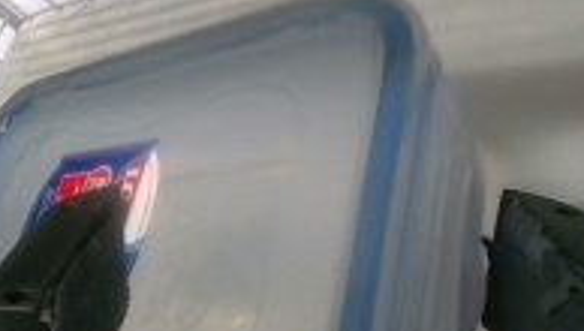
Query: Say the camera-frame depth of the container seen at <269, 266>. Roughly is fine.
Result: 79 millimetres
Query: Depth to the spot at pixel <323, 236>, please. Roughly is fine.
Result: 76 millimetres
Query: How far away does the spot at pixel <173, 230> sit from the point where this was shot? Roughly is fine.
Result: 92 millimetres
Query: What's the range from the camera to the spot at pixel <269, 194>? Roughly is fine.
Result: 84 millimetres
